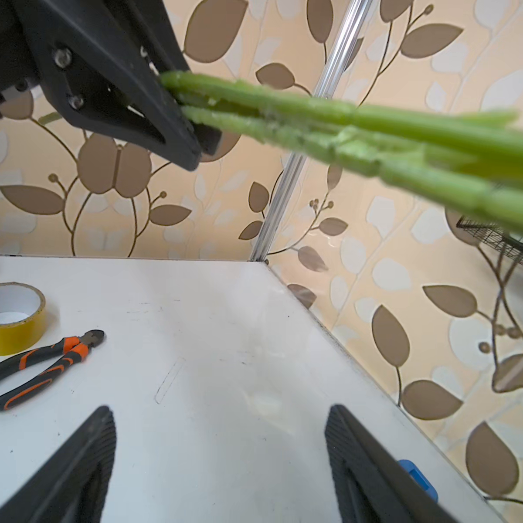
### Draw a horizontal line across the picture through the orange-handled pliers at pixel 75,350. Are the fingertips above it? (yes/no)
No.

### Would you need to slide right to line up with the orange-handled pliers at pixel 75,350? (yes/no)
No.

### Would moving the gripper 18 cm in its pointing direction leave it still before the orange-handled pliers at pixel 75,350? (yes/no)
Yes.

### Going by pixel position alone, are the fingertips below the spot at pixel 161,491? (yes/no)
No.

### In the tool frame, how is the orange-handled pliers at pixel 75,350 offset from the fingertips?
Left 21.4 cm, down 21.8 cm, forward 26.1 cm.

